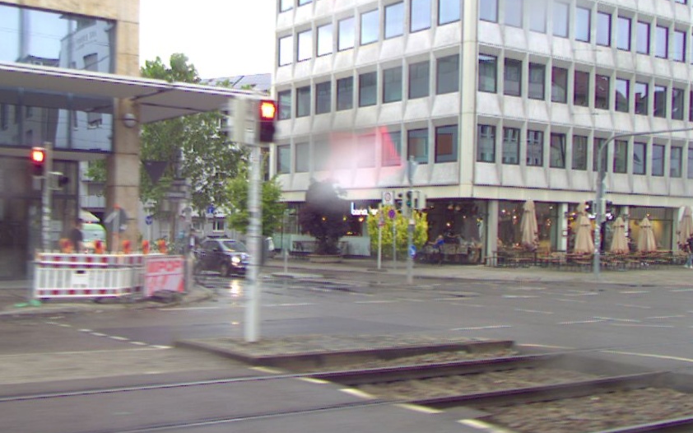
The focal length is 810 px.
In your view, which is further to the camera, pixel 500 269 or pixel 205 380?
pixel 500 269

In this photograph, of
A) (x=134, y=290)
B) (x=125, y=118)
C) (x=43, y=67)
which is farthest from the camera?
(x=125, y=118)

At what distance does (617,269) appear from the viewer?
121ft

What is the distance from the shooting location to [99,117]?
21.2 metres

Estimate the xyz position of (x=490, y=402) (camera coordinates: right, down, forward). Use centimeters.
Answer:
(140, 181, 858)

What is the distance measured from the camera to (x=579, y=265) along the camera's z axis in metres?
39.0

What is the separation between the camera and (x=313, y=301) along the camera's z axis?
18672mm

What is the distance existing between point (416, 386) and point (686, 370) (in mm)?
3373

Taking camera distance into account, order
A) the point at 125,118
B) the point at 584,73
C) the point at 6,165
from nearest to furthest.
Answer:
the point at 125,118, the point at 6,165, the point at 584,73

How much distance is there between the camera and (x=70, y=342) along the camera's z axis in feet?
35.1

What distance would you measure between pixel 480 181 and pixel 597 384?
32.5 metres

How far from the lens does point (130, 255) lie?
59.7 ft

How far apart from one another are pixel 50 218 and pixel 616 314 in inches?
597

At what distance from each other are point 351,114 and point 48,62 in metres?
30.2

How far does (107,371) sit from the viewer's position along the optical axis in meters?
8.21

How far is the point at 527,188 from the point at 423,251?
20.0ft

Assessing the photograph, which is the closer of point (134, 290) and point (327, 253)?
point (134, 290)

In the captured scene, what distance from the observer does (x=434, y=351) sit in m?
11.4

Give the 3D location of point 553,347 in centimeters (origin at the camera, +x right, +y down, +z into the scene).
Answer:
(274, 174, 1182)

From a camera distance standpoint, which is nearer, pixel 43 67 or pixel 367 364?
pixel 367 364

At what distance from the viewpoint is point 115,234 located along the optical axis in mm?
17650

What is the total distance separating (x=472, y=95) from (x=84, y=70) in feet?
86.6

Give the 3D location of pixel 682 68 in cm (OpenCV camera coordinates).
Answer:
(1962, -846, 5394)
